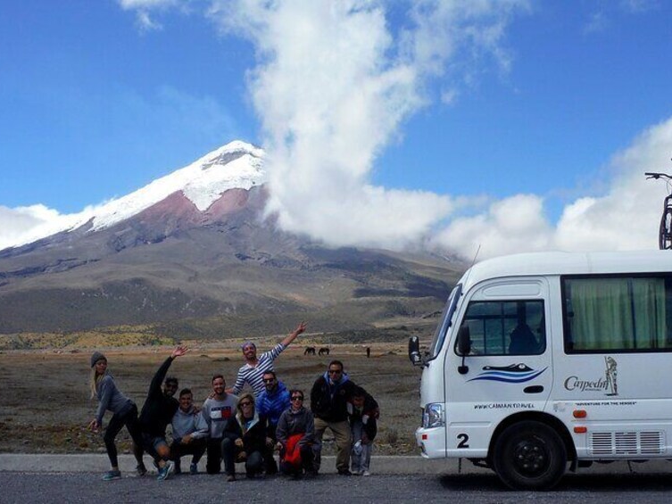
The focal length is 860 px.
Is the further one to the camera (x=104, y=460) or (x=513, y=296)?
(x=104, y=460)

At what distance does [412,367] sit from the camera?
143 ft

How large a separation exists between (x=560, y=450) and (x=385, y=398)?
16629mm

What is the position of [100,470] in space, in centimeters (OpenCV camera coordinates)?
(-345, 321, 1266)

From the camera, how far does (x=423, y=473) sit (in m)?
12.1

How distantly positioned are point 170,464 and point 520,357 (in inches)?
192

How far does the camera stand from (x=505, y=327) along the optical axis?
10.6 m

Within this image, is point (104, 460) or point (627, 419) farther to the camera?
point (104, 460)

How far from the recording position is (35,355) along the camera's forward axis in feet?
247

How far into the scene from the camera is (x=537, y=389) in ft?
34.1

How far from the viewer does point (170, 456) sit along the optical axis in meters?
11.7

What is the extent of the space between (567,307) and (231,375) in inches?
1182

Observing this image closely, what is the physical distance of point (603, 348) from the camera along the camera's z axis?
10464mm

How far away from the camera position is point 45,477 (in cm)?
1184

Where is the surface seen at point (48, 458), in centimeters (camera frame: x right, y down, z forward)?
(-425, 305, 1277)

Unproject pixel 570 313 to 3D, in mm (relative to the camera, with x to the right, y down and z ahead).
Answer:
(2887, 758, 10569)

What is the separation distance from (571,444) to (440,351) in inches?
75.5

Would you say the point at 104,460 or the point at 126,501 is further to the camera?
the point at 104,460

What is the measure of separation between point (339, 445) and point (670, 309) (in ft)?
15.5

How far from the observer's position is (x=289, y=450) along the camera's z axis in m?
11.3

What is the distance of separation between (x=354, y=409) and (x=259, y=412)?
1.32m
